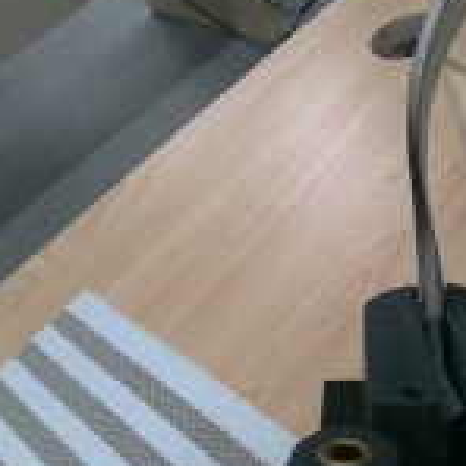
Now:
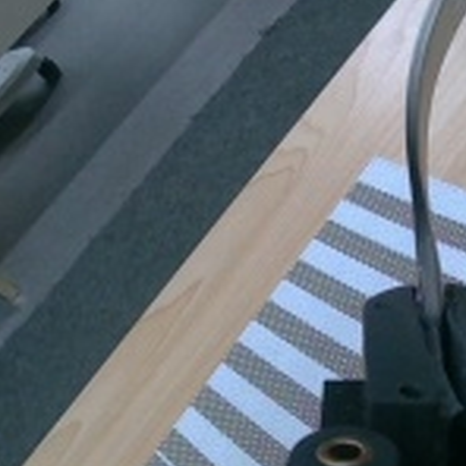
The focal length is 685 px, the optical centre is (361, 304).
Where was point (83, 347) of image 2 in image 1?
out of view
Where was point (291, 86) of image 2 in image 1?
hidden
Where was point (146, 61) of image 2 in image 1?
[58, 155]
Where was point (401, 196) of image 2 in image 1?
[94, 327]
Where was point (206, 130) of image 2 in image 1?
hidden
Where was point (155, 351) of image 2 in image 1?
out of view
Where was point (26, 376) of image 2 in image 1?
out of view
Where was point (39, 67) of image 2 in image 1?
out of view
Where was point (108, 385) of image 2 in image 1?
out of view
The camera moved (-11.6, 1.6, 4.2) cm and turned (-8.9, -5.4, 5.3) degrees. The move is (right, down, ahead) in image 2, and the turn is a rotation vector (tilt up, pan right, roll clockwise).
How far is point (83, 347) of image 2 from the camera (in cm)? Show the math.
In image 1: out of view, so can't triangulate
Depth by eye ≈ 122.5 cm
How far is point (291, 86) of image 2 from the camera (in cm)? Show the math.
In image 1: hidden, so can't triangulate
Depth by eye ≈ 133.3 cm
